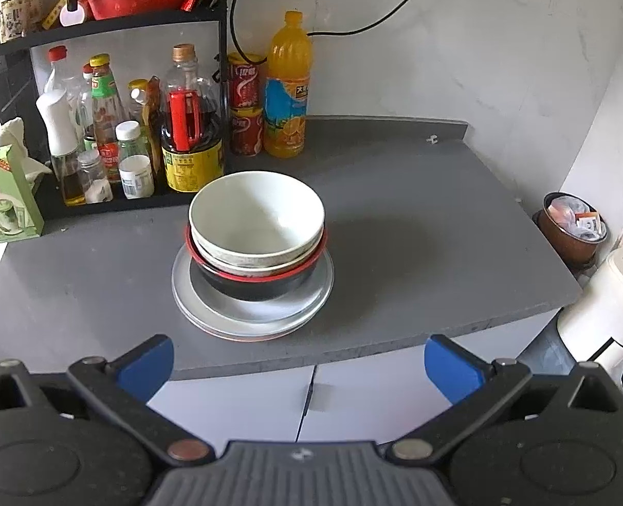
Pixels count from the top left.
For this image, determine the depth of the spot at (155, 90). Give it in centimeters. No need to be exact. 55 centimeters
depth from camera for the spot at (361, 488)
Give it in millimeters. 51 millimeters
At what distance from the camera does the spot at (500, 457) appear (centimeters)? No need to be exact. 6 centimeters
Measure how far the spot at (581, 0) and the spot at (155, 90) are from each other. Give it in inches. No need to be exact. 41 inches
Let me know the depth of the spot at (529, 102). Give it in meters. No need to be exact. 0.87 meters
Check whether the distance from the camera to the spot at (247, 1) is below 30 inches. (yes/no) yes
